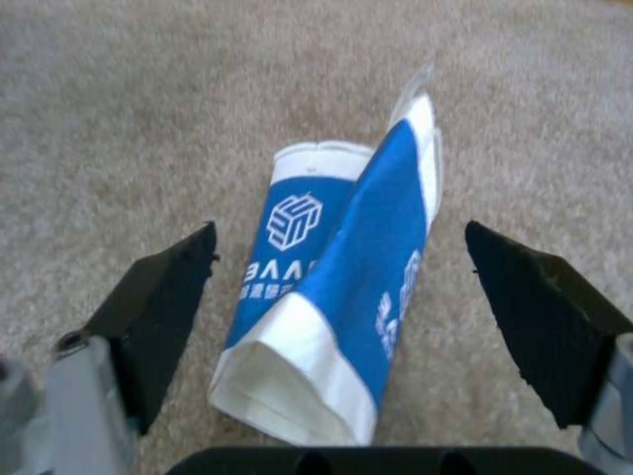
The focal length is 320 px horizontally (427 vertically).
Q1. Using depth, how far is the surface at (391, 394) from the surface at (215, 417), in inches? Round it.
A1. 3

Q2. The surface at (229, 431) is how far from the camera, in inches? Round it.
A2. 6

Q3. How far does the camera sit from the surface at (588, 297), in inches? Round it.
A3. 3

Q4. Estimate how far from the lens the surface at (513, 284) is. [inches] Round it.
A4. 4

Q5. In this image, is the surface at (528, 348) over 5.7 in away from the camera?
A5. no

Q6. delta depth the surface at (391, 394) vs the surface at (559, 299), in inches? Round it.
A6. 3

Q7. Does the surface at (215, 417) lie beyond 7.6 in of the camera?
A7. no

